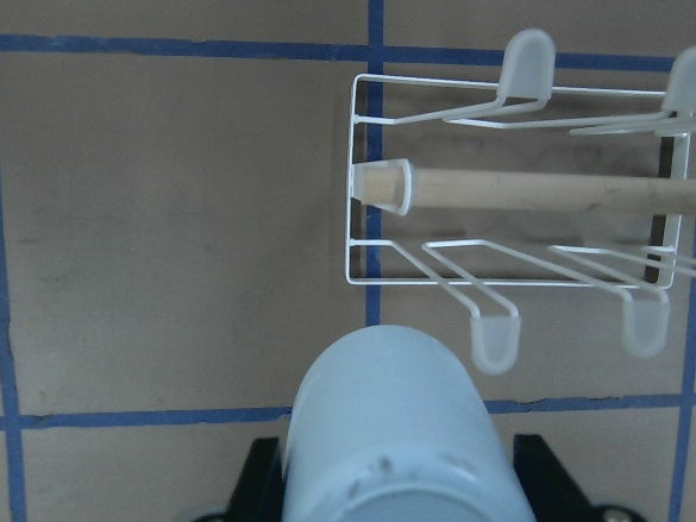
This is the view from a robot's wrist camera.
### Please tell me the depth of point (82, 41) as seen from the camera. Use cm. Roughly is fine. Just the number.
34

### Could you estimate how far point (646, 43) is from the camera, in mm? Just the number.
368

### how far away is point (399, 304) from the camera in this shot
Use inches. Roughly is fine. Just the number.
15

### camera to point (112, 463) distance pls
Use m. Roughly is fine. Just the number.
0.38

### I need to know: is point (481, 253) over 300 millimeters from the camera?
Yes.

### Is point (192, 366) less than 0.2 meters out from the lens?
No.

